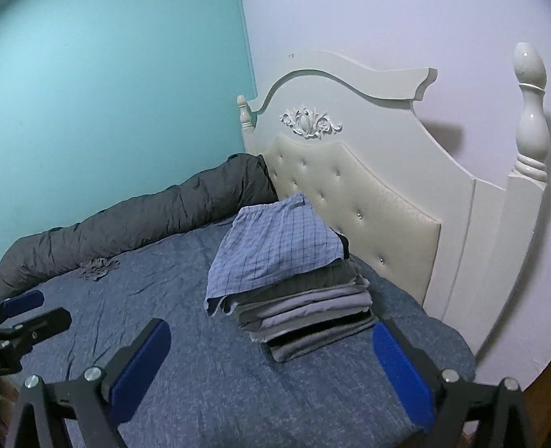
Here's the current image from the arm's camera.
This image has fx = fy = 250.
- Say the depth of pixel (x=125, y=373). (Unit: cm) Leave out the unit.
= 6.6
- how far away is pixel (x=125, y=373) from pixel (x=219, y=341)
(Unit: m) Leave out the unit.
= 0.546
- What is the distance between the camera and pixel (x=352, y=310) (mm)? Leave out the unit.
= 450
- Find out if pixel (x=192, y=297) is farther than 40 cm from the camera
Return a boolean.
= true
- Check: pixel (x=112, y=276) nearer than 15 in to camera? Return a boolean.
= false
